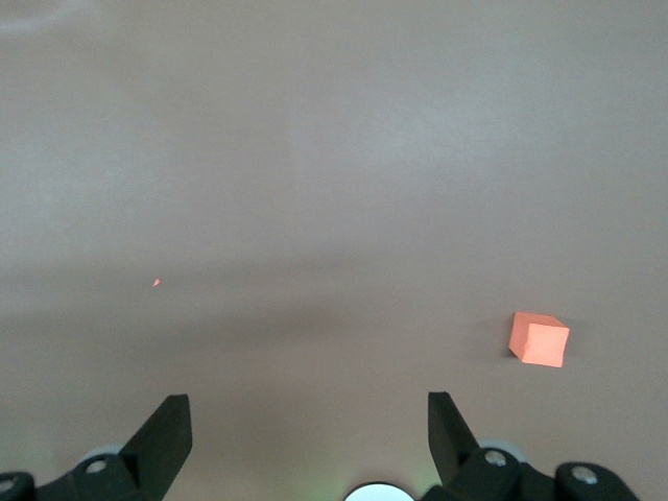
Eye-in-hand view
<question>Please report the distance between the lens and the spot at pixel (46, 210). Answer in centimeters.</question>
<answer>The depth is 69.4 cm.</answer>
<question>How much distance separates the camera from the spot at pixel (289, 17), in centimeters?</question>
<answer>I'd estimate 61.3 cm.</answer>
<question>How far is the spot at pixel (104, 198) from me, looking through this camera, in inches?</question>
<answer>Maybe 26.9 in.</answer>
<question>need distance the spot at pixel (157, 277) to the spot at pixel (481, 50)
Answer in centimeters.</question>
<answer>They're about 63.9 cm apart.</answer>
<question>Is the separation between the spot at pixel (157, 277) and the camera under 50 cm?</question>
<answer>No</answer>
